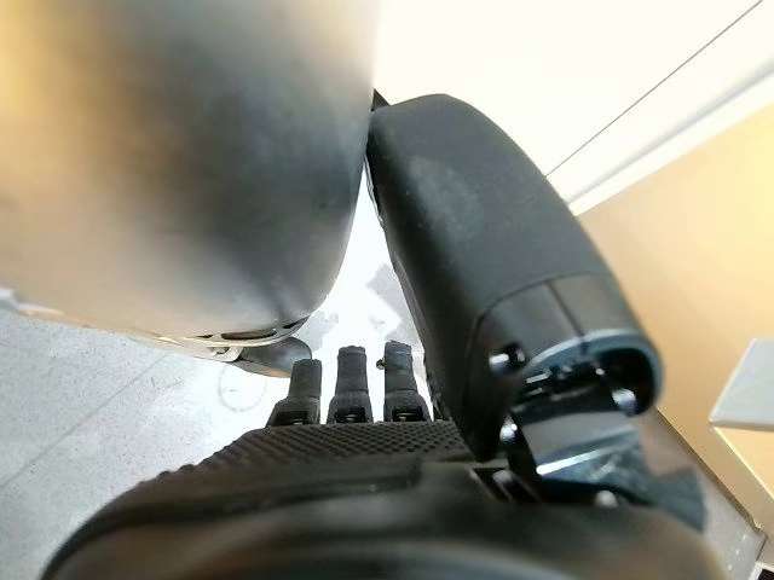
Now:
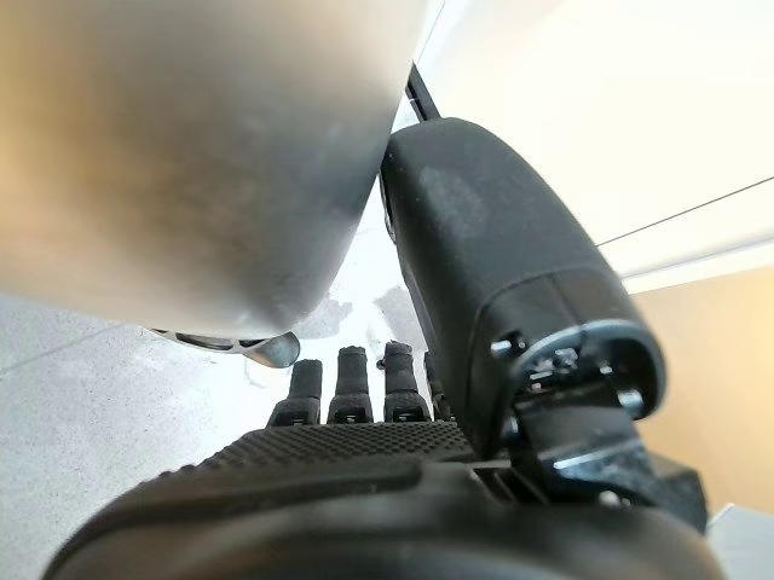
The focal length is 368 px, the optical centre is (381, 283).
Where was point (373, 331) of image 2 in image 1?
[375, 313]
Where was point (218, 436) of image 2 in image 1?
hidden
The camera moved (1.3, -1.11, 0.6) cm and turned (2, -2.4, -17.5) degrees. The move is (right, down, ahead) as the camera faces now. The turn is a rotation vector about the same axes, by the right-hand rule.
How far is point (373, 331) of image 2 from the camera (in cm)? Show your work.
Match in image 1: (375, 313)
Lens distortion: small
Without the rotation = (375, 313) rotated by (-2, 2.4, 17.5) degrees = (379, 325)
Shift in x = 379 − 373 = 6 px, too small to triangulate
Estimated depth ≈ 67.7 cm
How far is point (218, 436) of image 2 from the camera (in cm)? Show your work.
Match in image 1: hidden, so can't triangulate
Estimated depth ≈ 59.8 cm
